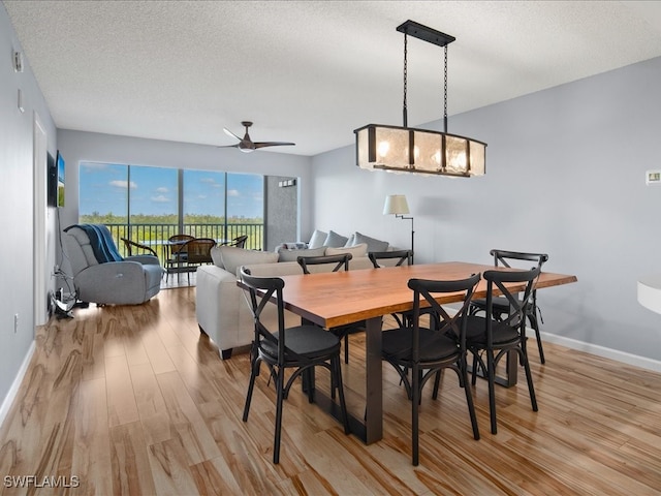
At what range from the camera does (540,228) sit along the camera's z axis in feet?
12.3

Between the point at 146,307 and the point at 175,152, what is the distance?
2.71m

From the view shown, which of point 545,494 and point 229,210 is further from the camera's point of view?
point 229,210

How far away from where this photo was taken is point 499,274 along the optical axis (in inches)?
78.4

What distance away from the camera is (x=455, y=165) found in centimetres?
272

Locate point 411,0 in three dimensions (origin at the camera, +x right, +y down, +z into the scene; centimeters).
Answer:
(46, -140, 221)

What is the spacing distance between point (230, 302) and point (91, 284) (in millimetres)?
2633

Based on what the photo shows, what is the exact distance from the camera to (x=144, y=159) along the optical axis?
6.09m

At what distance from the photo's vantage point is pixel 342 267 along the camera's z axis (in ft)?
12.1

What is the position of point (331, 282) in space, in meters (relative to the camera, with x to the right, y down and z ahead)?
(0.00, 0.22, 2.48)

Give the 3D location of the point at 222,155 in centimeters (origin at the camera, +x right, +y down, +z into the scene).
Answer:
(-185, -158, 668)

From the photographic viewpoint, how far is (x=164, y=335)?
3734 millimetres

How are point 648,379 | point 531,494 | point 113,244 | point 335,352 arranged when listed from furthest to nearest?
point 113,244 > point 648,379 > point 335,352 > point 531,494

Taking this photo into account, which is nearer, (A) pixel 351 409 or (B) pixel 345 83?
(A) pixel 351 409

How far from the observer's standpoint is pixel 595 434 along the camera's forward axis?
6.73 feet

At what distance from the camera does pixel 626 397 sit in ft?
8.18

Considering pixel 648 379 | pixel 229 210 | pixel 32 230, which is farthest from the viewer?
pixel 229 210

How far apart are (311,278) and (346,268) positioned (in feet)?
2.08

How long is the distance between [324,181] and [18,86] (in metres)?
5.00

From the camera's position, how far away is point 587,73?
10.7 feet

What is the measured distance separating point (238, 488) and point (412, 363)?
3.09 feet

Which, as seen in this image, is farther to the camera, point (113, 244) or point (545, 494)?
point (113, 244)

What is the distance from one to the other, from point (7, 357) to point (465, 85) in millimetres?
4014
